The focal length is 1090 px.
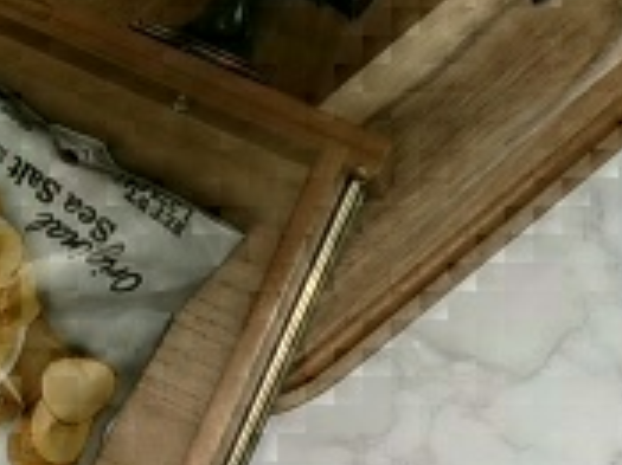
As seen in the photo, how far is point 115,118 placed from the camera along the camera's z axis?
0.419m

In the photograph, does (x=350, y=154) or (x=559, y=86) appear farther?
(x=559, y=86)

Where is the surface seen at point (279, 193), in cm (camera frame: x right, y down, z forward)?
(-1.2, -1.5, 41.2)

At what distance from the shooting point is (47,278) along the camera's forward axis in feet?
1.238

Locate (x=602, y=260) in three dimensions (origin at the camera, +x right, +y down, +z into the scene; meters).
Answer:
(0.116, 0.011, 0.438)

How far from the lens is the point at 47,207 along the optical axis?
377 millimetres

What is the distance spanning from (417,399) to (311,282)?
0.098 metres

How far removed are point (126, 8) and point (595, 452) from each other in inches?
10.16

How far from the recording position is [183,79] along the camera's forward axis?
341mm

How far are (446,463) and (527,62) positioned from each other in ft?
0.532

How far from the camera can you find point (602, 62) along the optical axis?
1.407 feet

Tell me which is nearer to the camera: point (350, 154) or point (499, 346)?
point (350, 154)

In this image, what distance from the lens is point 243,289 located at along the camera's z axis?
419mm

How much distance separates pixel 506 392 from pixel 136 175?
0.553 feet

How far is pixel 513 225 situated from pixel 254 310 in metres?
0.124

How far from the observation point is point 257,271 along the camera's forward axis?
418 mm

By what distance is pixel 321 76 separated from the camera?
0.437 meters

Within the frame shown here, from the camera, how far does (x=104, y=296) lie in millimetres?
384

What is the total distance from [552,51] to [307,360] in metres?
0.155

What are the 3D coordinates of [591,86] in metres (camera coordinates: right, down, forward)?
(0.110, -0.057, 0.429)
